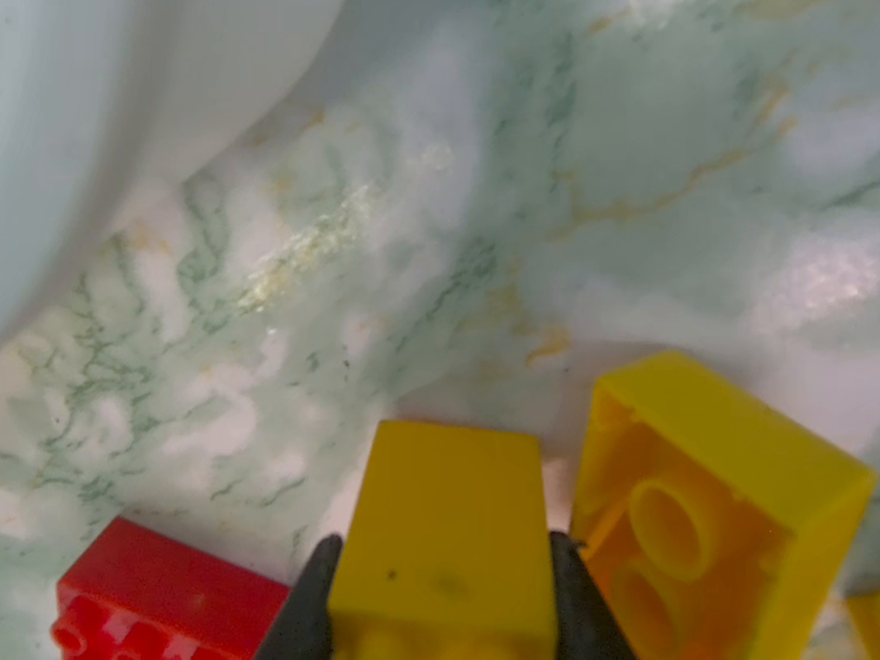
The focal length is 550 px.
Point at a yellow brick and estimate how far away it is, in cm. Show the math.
Position in the image: (440, 599)
Edges: (330, 590), (552, 590)
Size in the image = 552 - 330 = 222 px
Physical size ≈ 3.0 cm
Distance from the camera = focal length · physical size / size in the image = 550 · 3.0 / 222 = 7.4 cm
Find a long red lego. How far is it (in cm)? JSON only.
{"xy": [165, 616], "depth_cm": 12.6}
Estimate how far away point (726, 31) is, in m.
0.079
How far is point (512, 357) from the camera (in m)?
0.104
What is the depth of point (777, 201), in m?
0.085
